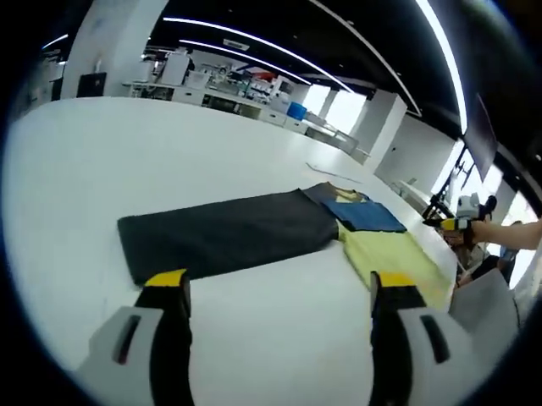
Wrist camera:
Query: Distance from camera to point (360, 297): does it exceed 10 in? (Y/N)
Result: N
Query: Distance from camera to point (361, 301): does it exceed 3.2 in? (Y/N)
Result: Y
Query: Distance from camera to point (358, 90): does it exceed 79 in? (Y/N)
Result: Y
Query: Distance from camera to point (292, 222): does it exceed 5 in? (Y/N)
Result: Y
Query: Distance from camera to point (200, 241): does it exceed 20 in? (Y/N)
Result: N
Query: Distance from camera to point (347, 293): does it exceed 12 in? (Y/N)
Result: N
